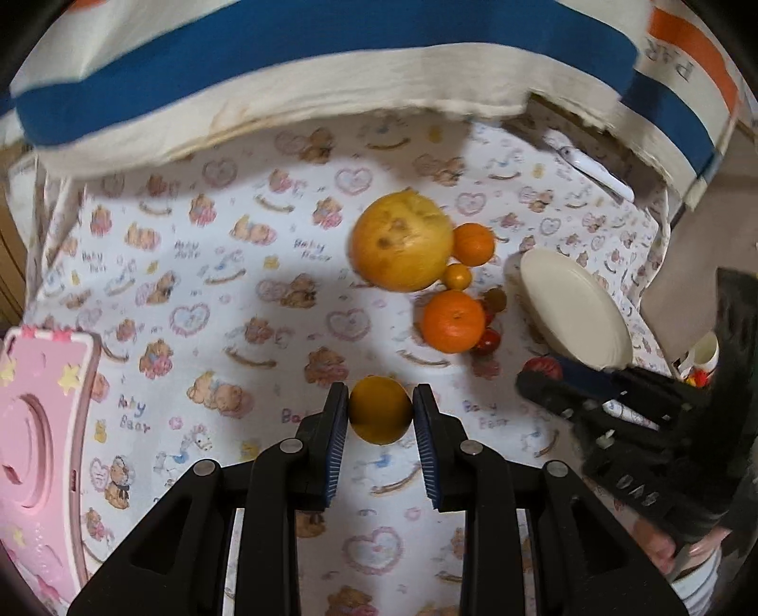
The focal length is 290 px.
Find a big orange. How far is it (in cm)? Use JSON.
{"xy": [454, 323], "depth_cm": 21.0}
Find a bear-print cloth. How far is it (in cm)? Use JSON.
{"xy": [222, 296], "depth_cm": 22.1}
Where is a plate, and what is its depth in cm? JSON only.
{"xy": [577, 317], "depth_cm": 30.3}
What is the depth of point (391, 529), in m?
0.14
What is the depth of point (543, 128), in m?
0.31
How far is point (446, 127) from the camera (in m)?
0.23
